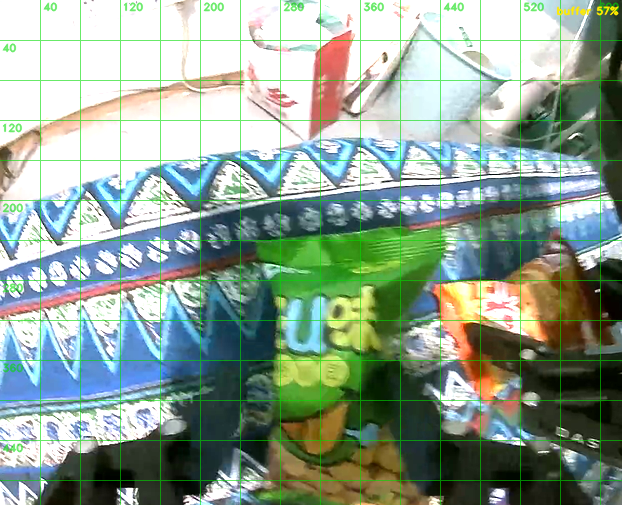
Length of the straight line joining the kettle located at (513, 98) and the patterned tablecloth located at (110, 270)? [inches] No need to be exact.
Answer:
about 40 in
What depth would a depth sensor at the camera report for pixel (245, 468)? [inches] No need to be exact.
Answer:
about 5 in
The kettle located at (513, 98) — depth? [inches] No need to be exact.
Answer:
about 27 in
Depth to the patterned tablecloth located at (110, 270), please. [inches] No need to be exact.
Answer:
about 5 in
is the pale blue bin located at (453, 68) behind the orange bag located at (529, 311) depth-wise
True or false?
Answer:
true
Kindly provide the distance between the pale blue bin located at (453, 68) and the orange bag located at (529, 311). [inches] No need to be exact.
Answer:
about 22 in
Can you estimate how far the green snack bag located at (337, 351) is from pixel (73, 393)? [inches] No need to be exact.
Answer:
about 5 in
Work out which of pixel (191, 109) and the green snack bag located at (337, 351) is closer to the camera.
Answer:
the green snack bag located at (337, 351)
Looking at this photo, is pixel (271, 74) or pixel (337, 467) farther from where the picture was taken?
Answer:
pixel (271, 74)
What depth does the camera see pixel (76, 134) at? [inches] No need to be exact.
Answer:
about 21 in
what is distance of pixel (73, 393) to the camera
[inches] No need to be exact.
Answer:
about 4 in
